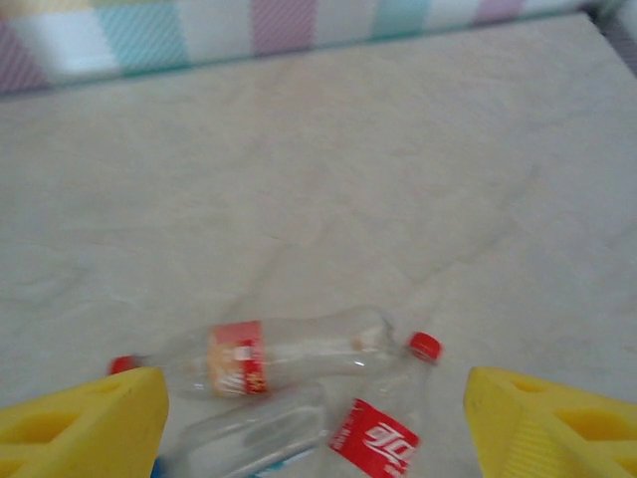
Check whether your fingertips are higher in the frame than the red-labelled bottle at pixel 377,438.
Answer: yes
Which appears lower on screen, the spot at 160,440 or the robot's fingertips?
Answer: the spot at 160,440
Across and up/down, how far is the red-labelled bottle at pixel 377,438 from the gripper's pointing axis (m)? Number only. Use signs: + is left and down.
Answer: -0.050, 0.199
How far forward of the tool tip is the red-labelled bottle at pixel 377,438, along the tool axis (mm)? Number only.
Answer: 136
